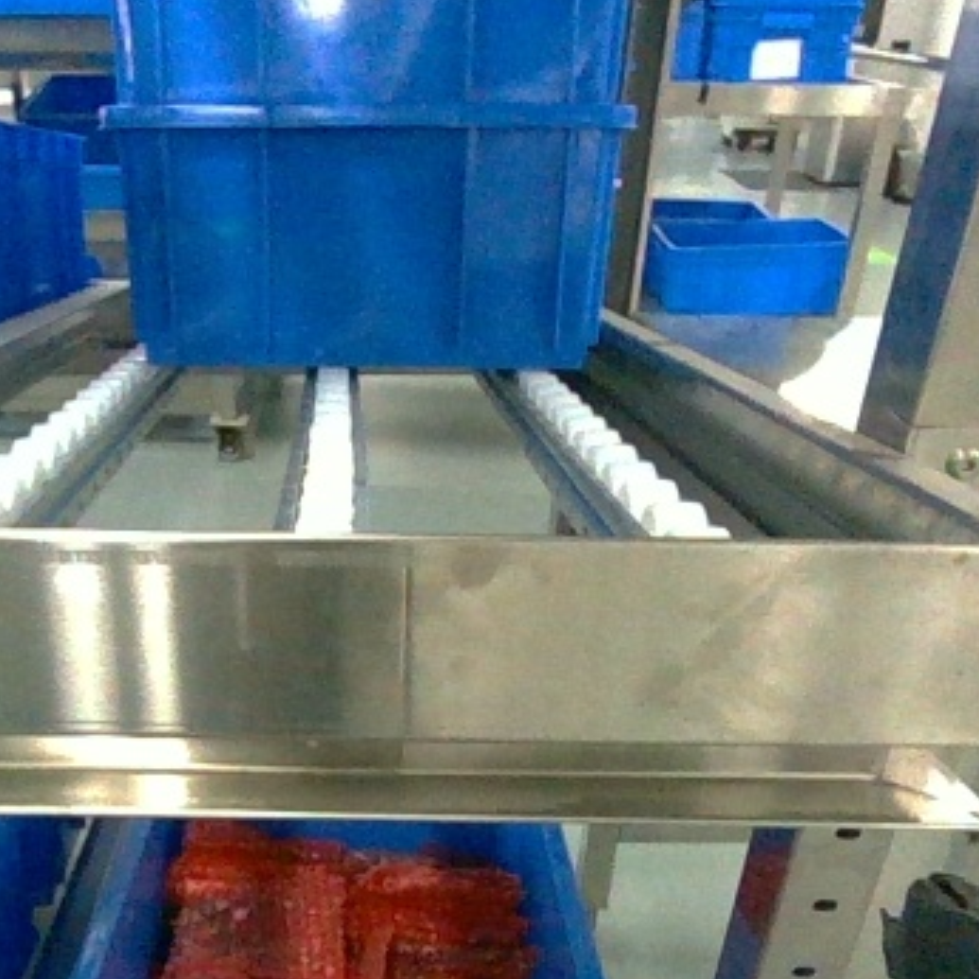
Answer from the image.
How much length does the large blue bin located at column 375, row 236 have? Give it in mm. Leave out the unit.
319
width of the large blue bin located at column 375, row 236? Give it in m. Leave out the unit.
0.163
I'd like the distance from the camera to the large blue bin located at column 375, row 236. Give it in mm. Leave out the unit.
763
